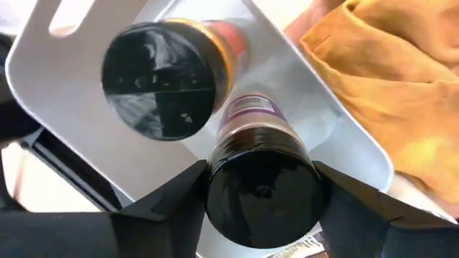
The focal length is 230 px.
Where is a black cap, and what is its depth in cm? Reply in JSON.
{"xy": [158, 75], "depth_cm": 8.6}
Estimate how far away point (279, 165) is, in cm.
7.9
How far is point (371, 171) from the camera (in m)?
0.157
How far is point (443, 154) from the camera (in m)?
0.146
